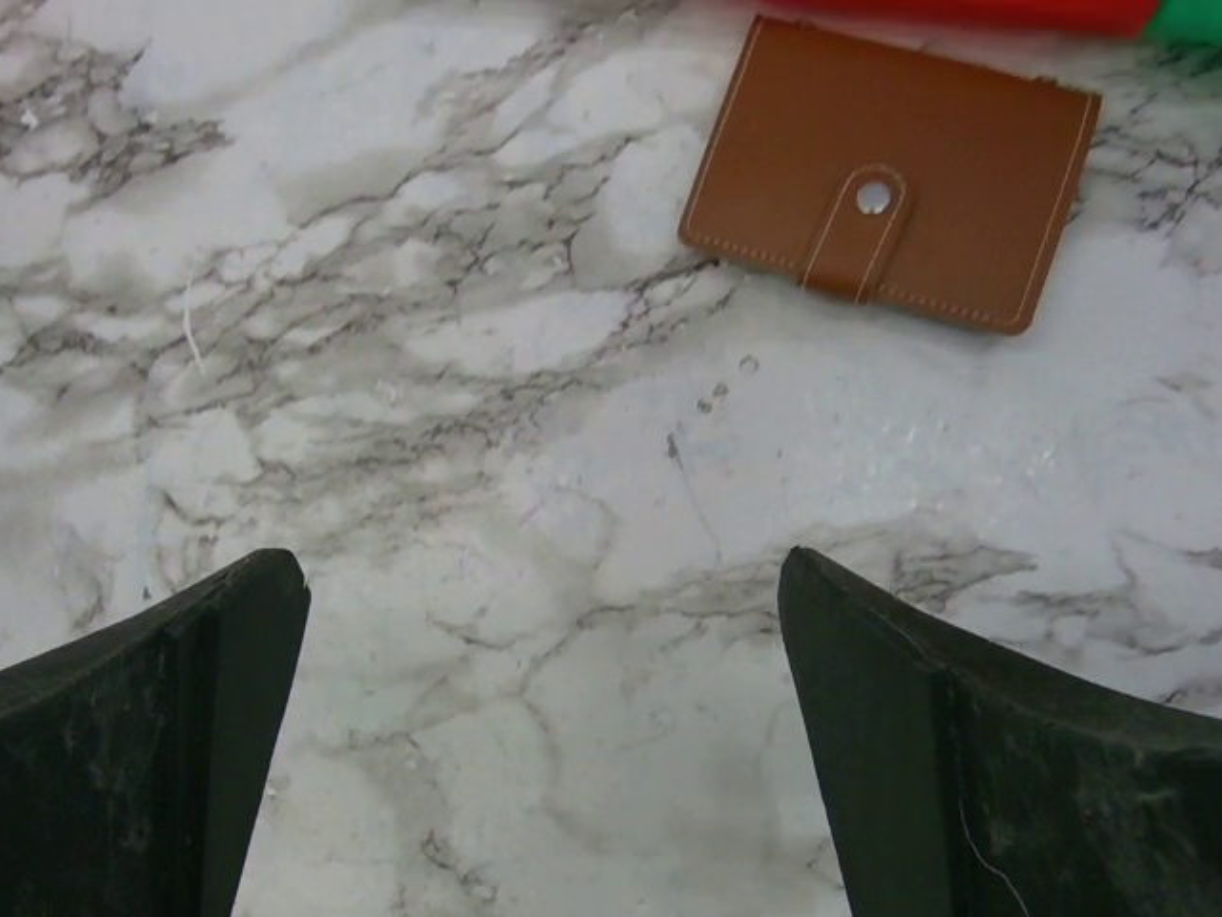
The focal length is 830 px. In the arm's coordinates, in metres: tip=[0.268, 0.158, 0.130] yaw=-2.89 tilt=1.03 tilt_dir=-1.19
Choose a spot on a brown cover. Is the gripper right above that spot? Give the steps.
Brown cover: at (850, 113)
Where the gripper would land: (628, 575)
Gap right in the picture ~ 0.072 m
Gap up in the picture ~ 0.136 m
Picture right, in the arm's axes = (cos(yaw), sin(yaw)) = (cos(-2.89), sin(-2.89)) = (-0.969, -0.249)
Picture up, in the arm's axes = (-sin(yaw), cos(yaw)) = (0.249, -0.969)
Move = gap right * picture right + gap up * picture up = 0.072 * (-0.969, -0.249) + 0.136 * (0.249, -0.969) = (-0.036, -0.150) m
New position = tip + move = (0.268, 0.158) + (-0.036, -0.150) = (0.232, 0.008) m
Length of the move = sqrt((-0.036)**2 + (-0.150)**2) = 0.154 m
Lined up (within 0.02 m)? 0.154 >= 0.02, so no
